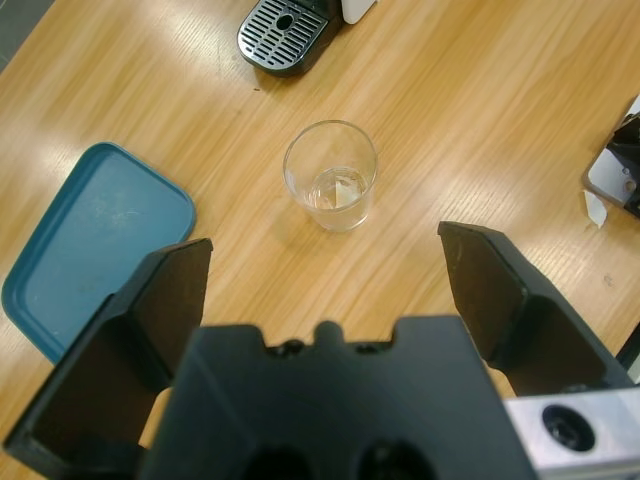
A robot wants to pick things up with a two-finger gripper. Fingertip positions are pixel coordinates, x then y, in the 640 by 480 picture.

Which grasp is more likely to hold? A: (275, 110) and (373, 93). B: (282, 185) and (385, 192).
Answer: B

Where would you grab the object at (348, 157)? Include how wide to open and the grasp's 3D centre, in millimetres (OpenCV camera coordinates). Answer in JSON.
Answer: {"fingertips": [[285, 195], [378, 148]], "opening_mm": 86, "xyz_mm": [4, -73, 248]}

